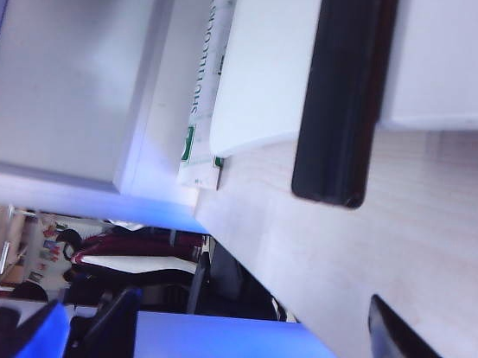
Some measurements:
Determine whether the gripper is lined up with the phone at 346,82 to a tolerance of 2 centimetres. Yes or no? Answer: no
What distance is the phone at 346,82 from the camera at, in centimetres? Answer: around 22.2 centimetres
